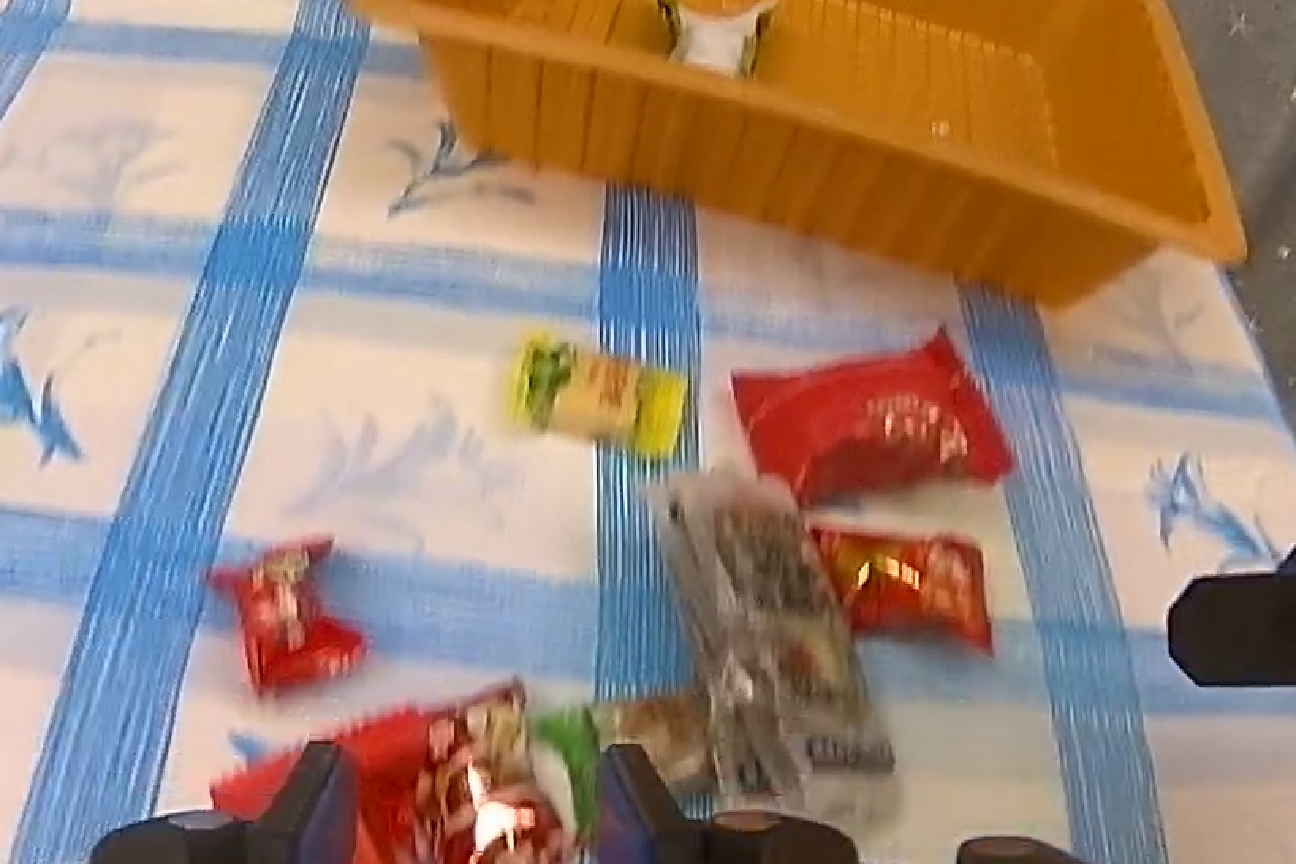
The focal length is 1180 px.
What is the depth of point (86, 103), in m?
0.382
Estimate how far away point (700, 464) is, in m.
0.306
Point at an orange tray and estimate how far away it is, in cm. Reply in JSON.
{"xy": [972, 89], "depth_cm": 42.7}
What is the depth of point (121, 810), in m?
0.236
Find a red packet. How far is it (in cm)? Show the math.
Position in the image: (858, 426)
Edges: (858, 358), (886, 492)
Apparent span = sqrt((886 - 858)**2 + (492 - 358)**2) = 137 px
True span ~ 3.5 cm
Distance = focal length * true span / apparent span = 1180 * 3.5 / 137 = 30.1 cm
